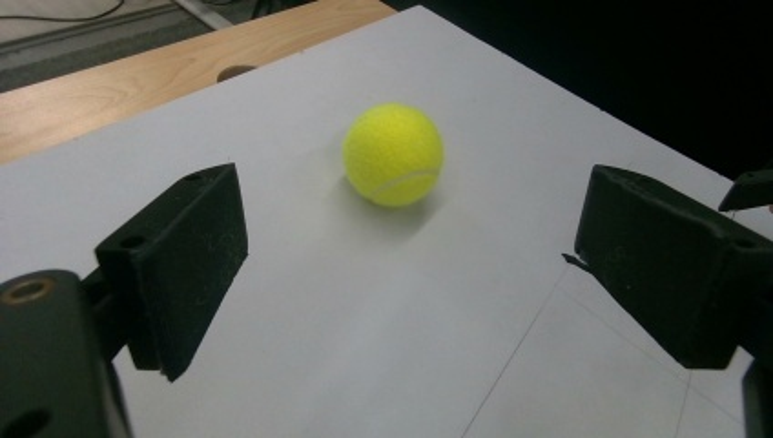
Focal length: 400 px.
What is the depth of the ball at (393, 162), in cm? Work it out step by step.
Actual span ~ 6.5 cm
Edge pixels: (393, 103), (393, 207)
Apparent span = 207 - 103 = 104 px
Distance from the camera = focal length * actual span / apparent span = 400 * 6.5 / 104 = 25.0 cm
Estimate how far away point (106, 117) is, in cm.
30.8
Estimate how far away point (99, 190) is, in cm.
24.2
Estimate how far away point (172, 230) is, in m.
0.069
